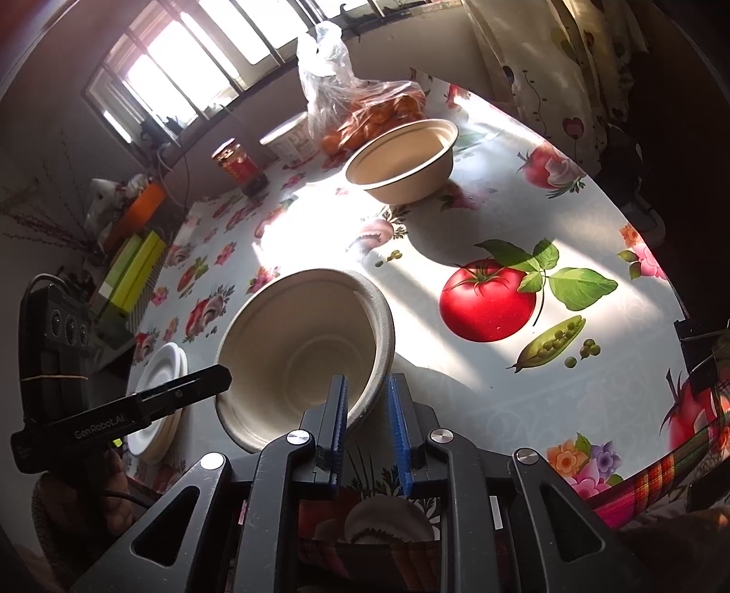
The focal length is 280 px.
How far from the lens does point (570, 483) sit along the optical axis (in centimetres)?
9.6

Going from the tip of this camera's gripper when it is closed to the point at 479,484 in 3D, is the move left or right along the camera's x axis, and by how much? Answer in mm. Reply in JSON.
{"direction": "right", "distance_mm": 28}

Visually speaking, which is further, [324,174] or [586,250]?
[324,174]

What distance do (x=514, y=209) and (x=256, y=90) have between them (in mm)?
735

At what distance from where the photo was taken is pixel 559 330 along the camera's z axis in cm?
14.3

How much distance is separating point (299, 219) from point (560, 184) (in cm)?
32.2

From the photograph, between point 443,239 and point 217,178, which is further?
point 217,178

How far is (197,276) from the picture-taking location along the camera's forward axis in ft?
1.530

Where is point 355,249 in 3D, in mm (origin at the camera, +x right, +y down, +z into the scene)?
(-9, -60, 274)

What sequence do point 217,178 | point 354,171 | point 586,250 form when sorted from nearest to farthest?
point 586,250 → point 354,171 → point 217,178

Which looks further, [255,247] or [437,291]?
[255,247]

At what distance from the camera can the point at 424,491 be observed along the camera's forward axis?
0.066m

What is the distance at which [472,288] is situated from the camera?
0.190 meters

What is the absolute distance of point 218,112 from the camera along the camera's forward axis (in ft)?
1.873

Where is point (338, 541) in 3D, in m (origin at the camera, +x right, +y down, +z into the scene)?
(-0.016, 0.141, 0.128)

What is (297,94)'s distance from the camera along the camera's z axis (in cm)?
56.2

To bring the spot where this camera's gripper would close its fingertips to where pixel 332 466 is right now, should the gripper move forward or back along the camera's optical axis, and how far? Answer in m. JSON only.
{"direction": "back", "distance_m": 0.057}

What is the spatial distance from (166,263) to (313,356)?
0.594 meters

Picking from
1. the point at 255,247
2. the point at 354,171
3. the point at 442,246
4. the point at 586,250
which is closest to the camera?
the point at 586,250

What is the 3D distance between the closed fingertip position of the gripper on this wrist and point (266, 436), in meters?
0.080

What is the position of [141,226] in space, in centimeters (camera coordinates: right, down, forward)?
(-69.0, -26.1, 63.8)

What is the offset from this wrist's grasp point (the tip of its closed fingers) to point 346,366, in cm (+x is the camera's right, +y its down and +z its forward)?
(-1.4, 0.3, 6.5)

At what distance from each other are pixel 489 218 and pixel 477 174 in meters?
0.073

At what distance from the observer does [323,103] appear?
1.264ft

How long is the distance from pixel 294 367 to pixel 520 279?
17.9 centimetres

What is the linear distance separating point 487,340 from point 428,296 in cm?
5.8

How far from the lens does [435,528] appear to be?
11.5 centimetres
